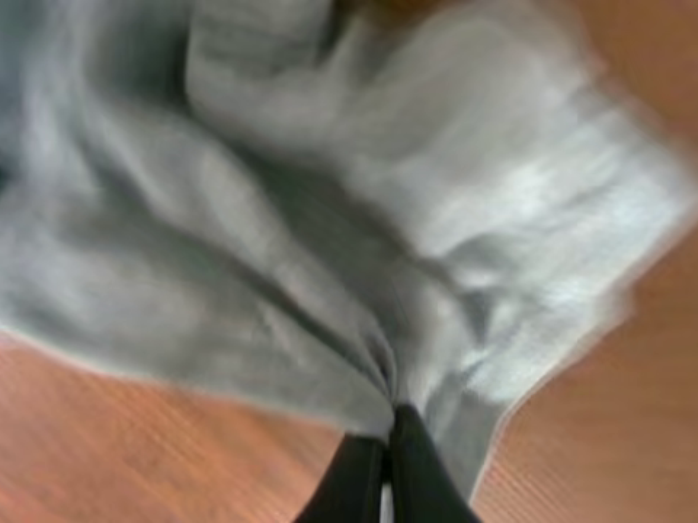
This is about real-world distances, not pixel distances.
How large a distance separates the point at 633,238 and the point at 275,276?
102 millimetres

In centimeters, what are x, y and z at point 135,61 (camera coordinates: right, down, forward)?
(-5.3, -5.0, 12.4)

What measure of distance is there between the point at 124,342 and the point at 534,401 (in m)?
0.116

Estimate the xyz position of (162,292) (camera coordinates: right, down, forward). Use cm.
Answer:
(-4.8, 0.8, 12.8)

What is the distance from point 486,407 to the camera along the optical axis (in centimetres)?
13.4

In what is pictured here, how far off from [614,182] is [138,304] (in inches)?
5.28

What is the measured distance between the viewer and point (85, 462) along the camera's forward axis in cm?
13.4

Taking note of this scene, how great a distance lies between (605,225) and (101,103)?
0.137m

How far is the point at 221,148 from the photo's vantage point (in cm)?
12.5

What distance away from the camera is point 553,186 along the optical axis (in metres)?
0.126

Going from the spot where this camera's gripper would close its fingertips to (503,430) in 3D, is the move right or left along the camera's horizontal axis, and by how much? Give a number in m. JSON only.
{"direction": "right", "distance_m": 0.038}

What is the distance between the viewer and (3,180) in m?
0.128

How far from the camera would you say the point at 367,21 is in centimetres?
12.6

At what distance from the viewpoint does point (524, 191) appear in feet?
0.414

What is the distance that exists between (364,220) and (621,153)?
0.076 metres

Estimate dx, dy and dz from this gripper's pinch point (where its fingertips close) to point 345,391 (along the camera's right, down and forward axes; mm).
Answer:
(-9, 2, 35)

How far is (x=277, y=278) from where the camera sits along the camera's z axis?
128 millimetres

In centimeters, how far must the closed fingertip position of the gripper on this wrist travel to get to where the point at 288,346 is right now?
4.3

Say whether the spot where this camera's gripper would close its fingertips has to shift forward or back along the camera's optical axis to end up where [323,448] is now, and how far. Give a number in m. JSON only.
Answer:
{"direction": "forward", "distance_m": 0.040}

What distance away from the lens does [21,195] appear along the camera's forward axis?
0.127 meters

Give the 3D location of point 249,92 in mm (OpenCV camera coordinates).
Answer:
(-25, -43, 124)

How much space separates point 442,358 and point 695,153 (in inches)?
3.85
